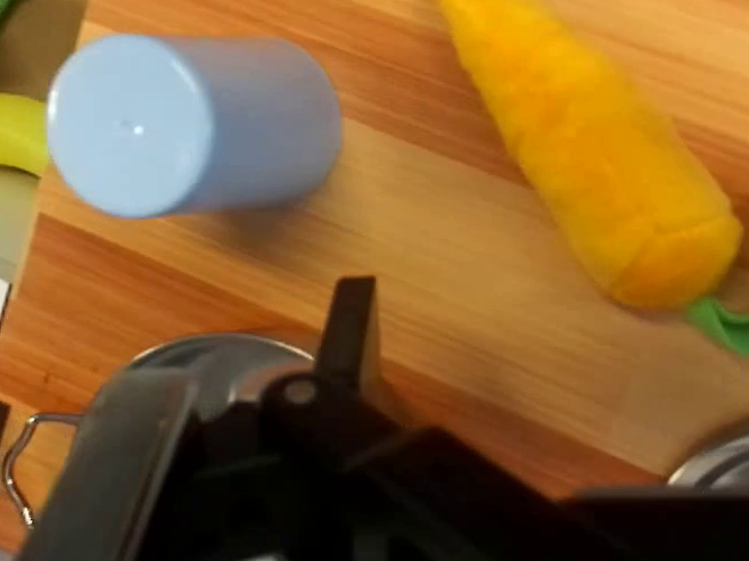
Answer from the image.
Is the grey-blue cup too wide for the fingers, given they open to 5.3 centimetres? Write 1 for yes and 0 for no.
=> 0
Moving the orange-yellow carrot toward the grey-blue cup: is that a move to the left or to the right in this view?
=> Left
